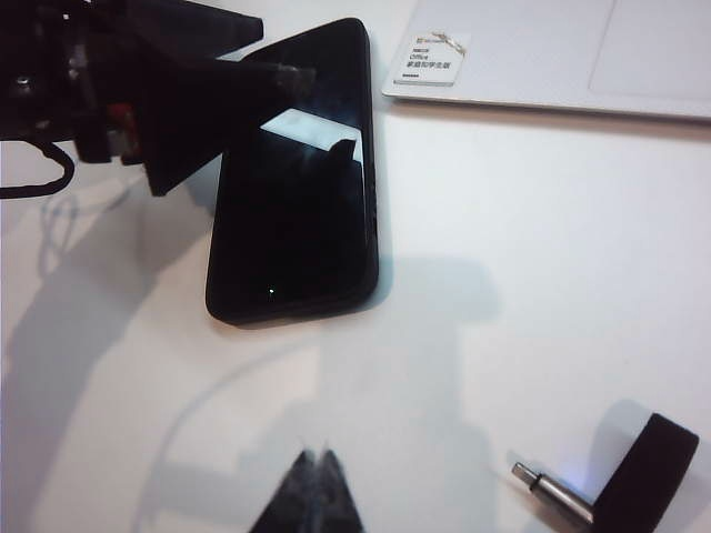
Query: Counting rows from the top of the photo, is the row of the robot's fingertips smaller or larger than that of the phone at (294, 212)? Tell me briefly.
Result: The row number is larger for the robot's fingertips.
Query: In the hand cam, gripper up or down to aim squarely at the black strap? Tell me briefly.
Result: In the picture, down.
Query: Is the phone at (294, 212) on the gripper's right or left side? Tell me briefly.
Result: My answer: left.
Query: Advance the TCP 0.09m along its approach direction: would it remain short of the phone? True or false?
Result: True.
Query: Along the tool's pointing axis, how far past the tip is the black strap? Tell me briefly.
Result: About 0.030m.
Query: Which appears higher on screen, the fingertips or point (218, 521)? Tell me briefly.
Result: In the image, the fingertips appear higher than point (218, 521).
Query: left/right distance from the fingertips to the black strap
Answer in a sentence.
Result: My estimate is 0.088m to the right.
